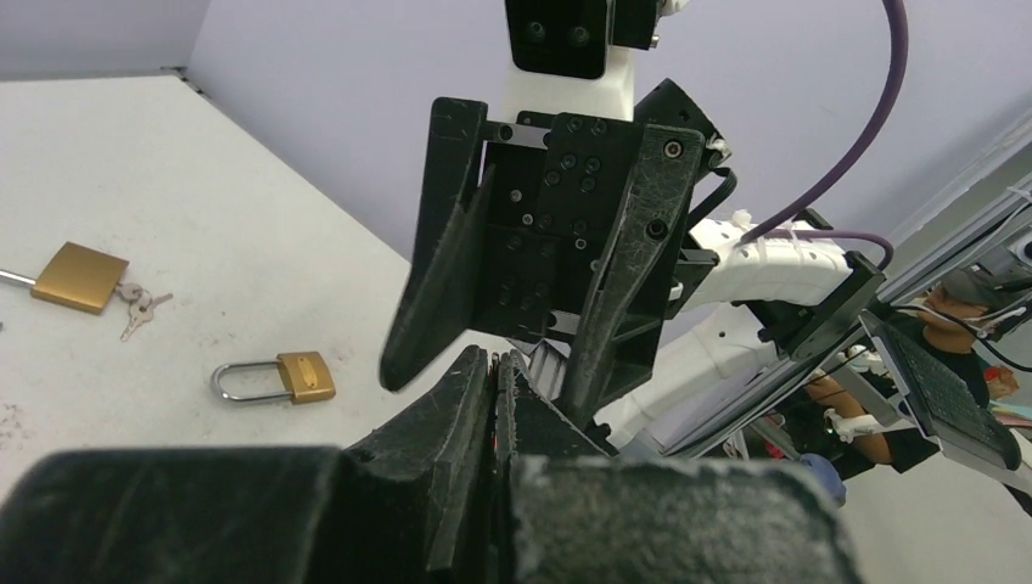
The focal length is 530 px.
Which direction, left or right in the image, do you nudge the brass padlock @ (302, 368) to move it nearer the thin metal key @ (141, 309)?
Options: right | left
=> left
Turn the picture a full 360 degrees. Is the brass padlock now to the right or left of the thin metal key @ (141, 309)?
Options: left | right
=> right
